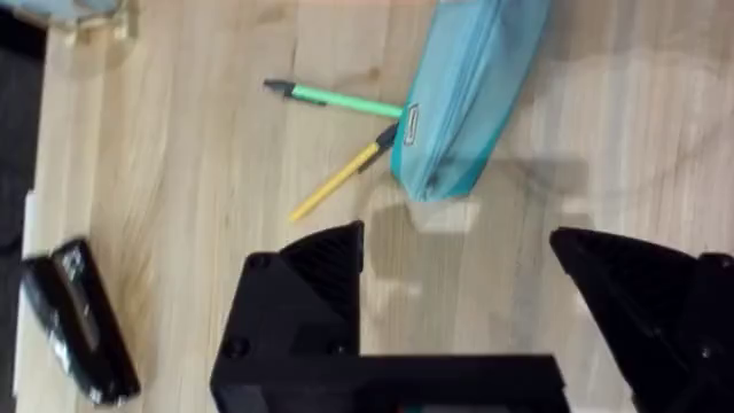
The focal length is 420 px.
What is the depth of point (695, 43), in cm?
33.1
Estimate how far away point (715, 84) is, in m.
0.328
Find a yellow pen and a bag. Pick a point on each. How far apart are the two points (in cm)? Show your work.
Yellow pen: at (368, 155), depth ≈ 38.7 cm
Bag: at (485, 32), depth ≈ 28.0 cm
Gap in the image plane ≈ 10.3 cm
Depth gap = 38.7 − 28.0 = 10.7 cm
Total distance = √(gap in the image plane² + depth gap²) = √(10.3² + 10.7²) = 14.9 cm
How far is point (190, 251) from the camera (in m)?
0.442
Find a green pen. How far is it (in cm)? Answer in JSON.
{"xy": [317, 96], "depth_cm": 40.0}
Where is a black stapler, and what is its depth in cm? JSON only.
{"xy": [62, 282], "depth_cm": 43.9}
